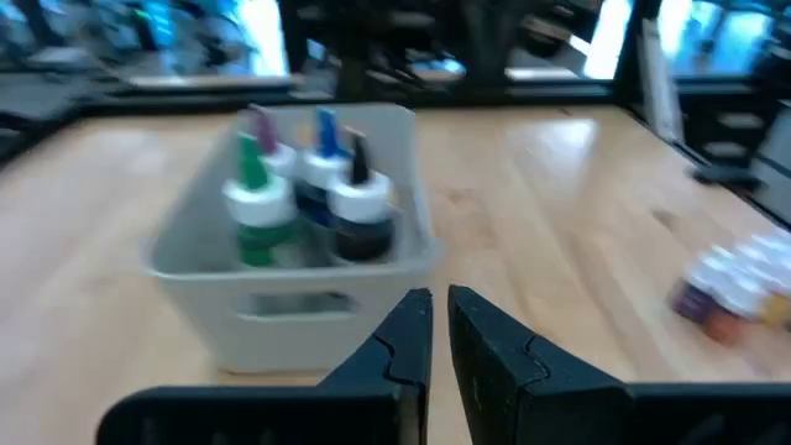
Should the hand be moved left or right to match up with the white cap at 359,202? Left
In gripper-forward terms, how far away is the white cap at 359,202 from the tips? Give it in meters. 0.083 m
